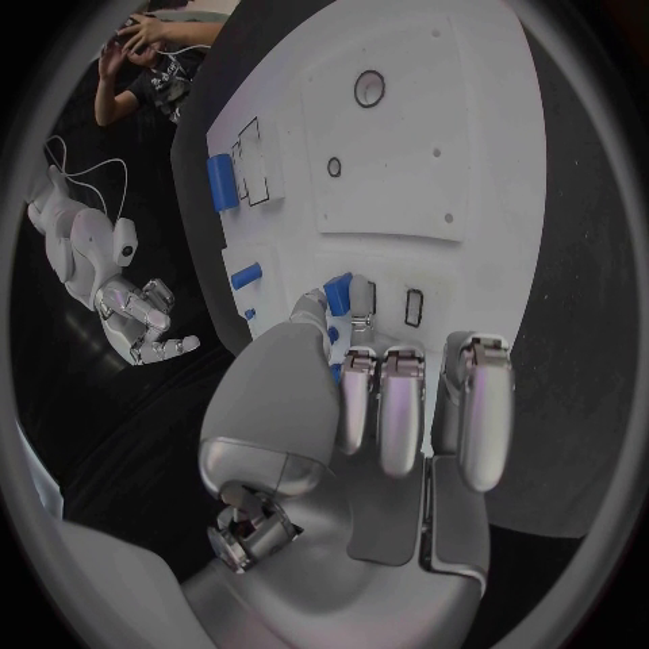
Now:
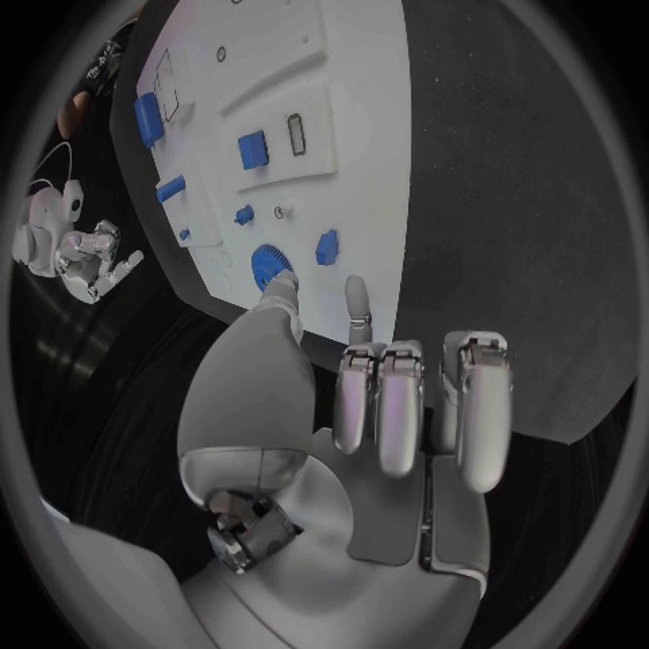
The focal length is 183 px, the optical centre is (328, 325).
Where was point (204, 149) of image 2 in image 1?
[290, 250]
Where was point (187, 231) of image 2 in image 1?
[253, 312]
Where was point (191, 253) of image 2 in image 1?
[250, 327]
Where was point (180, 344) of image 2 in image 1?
[211, 377]
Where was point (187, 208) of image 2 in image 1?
[259, 294]
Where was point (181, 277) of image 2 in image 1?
[229, 330]
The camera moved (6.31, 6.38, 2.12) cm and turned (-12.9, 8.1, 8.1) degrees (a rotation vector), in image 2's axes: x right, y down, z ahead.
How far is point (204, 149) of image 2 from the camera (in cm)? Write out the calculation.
Same point in image 1: (290, 250)
Lens distortion: too large to triangulate
Estimated depth ≈ 14.5 cm
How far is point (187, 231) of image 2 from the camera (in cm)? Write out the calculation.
Same point in image 1: (253, 312)
Lens distortion: too large to triangulate
Estimated depth ≈ 22.9 cm
